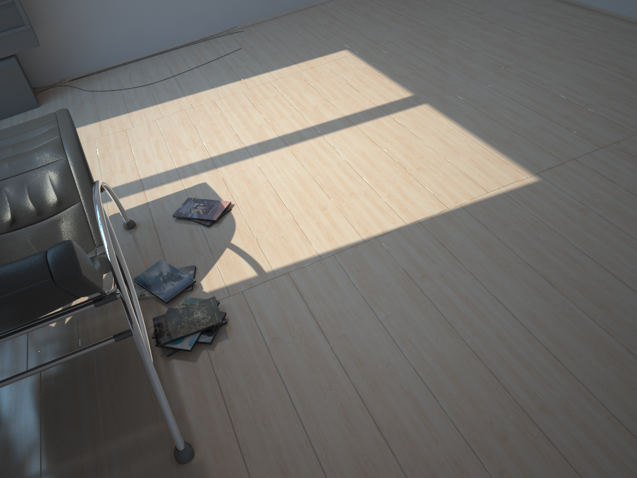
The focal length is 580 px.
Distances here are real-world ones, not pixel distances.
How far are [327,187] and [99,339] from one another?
1.53 metres

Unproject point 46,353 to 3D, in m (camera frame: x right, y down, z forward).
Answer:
(-1.31, 0.55, 2.79)

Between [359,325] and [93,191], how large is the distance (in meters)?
1.33

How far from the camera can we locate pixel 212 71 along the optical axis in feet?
17.5

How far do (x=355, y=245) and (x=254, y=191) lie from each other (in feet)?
2.94

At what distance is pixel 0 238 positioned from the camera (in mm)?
2754

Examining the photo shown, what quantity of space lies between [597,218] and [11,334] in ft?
8.71

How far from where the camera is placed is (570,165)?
10.7 feet

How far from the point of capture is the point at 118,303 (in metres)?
2.99

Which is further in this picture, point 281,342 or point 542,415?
point 281,342

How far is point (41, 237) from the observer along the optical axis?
9.11 ft

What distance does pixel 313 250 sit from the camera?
3.06 metres

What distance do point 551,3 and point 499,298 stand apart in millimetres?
3755

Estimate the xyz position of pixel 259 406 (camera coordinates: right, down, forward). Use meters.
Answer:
(-0.24, 0.67, 2.34)

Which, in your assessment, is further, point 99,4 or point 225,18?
point 225,18

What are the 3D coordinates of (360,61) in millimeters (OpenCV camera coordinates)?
(355, -1500, 4928)

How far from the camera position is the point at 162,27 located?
5880mm

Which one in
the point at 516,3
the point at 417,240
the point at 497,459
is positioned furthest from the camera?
the point at 516,3

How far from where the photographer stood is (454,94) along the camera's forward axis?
416cm

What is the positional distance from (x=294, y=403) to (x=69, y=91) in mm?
4508

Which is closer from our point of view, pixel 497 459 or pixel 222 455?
pixel 497 459

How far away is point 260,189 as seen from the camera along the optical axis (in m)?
3.62

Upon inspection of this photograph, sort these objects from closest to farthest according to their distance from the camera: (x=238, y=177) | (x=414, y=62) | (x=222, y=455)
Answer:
1. (x=222, y=455)
2. (x=238, y=177)
3. (x=414, y=62)
